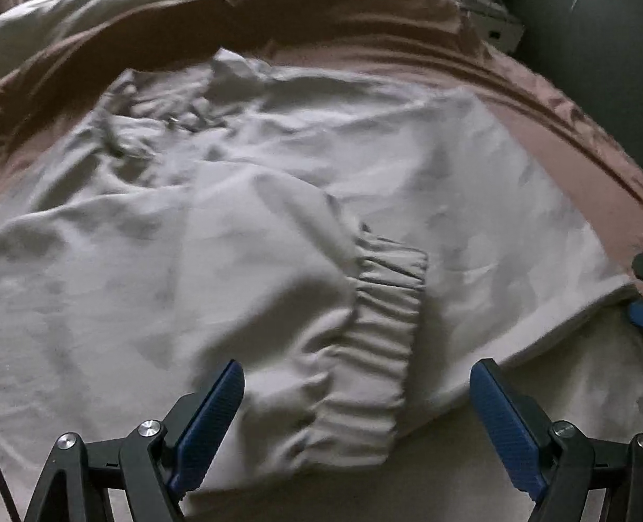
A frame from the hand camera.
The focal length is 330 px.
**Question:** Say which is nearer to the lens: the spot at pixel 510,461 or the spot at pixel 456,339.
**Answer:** spot at pixel 510,461

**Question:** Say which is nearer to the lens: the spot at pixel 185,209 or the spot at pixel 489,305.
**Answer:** spot at pixel 489,305

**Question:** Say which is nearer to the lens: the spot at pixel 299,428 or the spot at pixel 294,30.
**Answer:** spot at pixel 299,428

